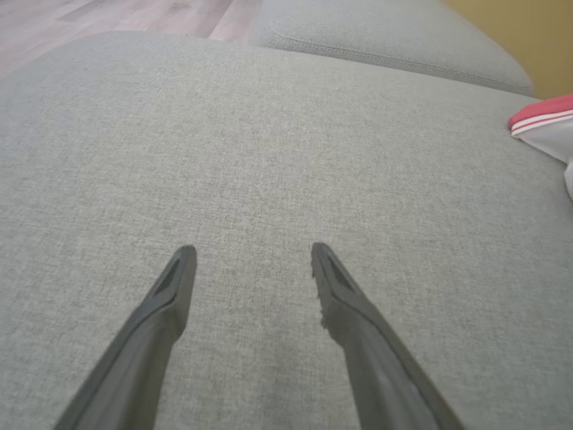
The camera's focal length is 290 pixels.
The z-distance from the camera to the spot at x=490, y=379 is 13.2 centimeters.
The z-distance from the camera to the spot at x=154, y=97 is 22.6 centimeters.
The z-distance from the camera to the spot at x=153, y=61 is 27.4 centimeters.
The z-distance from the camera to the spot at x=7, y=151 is 16.5 centimeters.
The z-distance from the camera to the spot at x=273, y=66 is 30.1 centimeters.
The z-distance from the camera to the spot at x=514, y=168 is 23.3 centimeters.
